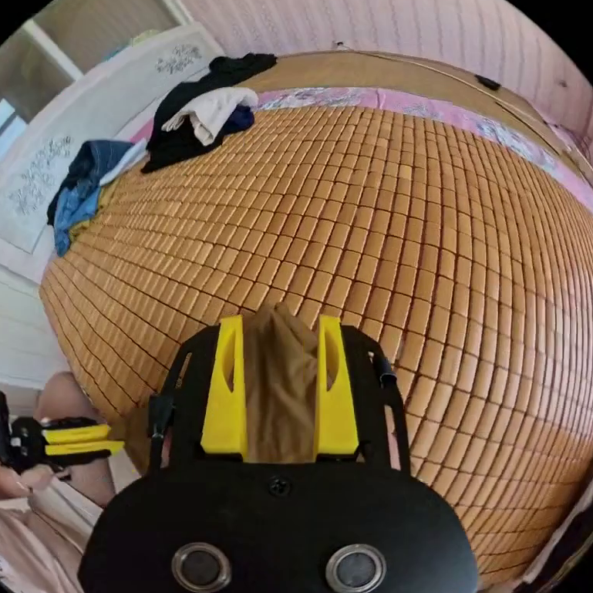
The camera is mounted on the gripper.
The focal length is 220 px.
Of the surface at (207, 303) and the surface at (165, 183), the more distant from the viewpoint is the surface at (165, 183).
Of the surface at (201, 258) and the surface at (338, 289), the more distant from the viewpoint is the surface at (201, 258).
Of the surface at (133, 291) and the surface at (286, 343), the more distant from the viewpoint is the surface at (133, 291).
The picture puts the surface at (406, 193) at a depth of 11.1 in.
